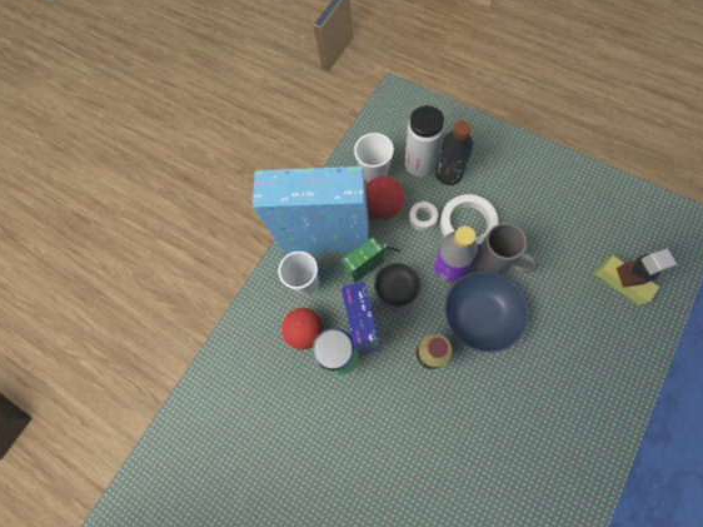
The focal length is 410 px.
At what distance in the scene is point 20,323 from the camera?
5.441 feet

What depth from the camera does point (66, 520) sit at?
1.420 metres

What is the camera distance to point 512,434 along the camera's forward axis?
691 mm

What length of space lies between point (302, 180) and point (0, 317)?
173.5 centimetres

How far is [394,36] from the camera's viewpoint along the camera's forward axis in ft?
6.430

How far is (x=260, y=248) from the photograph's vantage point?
1678mm

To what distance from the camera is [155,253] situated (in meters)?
1.707

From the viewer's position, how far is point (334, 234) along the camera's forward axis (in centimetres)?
72.9

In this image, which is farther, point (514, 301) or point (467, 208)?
point (467, 208)

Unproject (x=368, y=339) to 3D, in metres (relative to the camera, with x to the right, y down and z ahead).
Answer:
(0.025, 0.110, 0.593)

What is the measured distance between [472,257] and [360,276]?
21.3cm

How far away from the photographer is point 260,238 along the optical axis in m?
1.691

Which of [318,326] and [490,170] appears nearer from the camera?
[318,326]

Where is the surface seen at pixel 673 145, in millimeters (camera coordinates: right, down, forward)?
(1314, -479, 1675)

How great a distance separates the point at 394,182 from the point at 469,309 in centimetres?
27.6

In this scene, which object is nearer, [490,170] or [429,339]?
[429,339]

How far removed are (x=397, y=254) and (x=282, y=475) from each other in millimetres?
444
